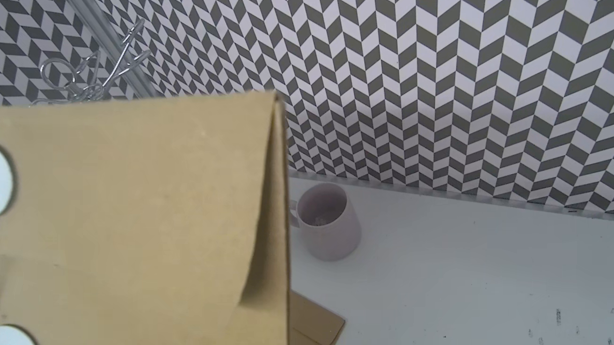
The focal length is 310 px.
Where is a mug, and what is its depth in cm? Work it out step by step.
Pixel: (325, 240)
Endpoints: (302, 238), (352, 206)
Apparent size = √((352 - 302)² + (238 - 206)²) = 59 px
Real size ≈ 9.4 cm
Depth = focal length × real size / apparent size = 310 × 9.4 / 59 = 49.4 cm
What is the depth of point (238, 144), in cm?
8.3
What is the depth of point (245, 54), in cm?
55.0
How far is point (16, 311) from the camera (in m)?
0.123
